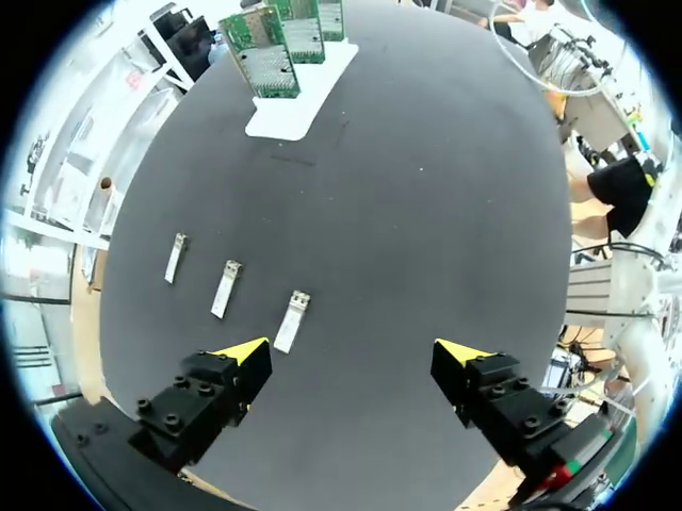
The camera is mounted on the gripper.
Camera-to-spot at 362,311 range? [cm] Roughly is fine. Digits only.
19
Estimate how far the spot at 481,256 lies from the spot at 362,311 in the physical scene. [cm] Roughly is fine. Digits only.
13
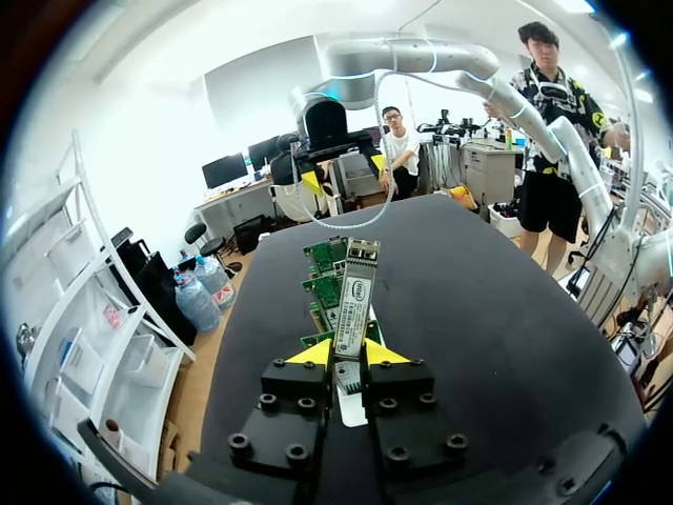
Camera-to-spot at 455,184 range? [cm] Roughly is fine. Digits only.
210
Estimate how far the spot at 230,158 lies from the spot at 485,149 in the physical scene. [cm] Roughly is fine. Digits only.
291
